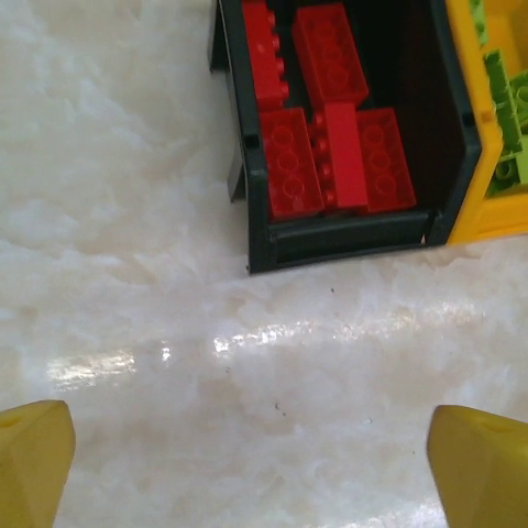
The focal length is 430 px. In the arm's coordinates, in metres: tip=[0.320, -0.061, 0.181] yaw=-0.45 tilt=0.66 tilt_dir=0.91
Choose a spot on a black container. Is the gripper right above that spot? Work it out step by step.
Black container: at (406, 52)
Spot straight below the gripper: (204, 377)
Offset right in the image ≈ 0.111 m
Offset up in the image ≈ 0.189 m
Image right, in the arm's axes = (cos(yaw), sin(yaw)) = (cos(-0.45), sin(-0.45)) = (0.900, -0.435)
Image up, in the arm's axes = (-sin(yaw), cos(yaw)) = (0.435, 0.900)
Move = offset right × image right + offset up × image up = 0.111 × (0.900, -0.435) + 0.189 × (0.435, 0.900) = (0.182, 0.122) m
New position = tip + move = (0.320, -0.061) + (0.182, 0.122) = (0.502, 0.061) m
Distance to move = √(0.182² + 0.122²) = 0.219 m
Lined up (within 0.02 m)? 0.219 ≥ 0.02, so no
